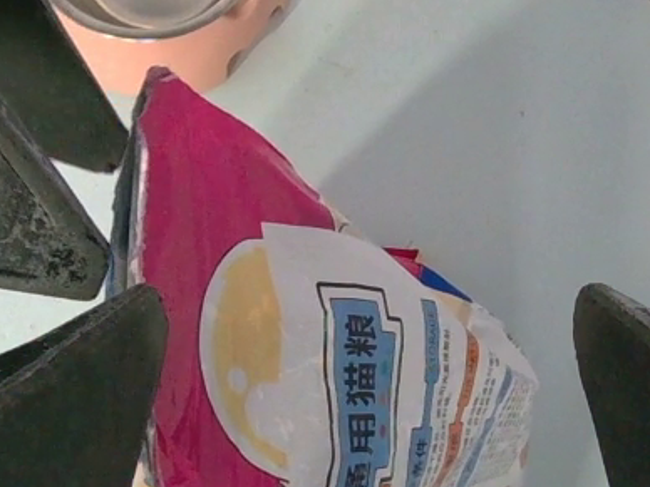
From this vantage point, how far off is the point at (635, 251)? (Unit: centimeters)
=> Roughly 44.2cm.
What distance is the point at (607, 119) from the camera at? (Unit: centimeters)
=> Roughly 45.3cm.
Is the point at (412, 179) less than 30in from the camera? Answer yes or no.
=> Yes.
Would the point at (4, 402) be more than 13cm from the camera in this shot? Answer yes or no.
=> No.
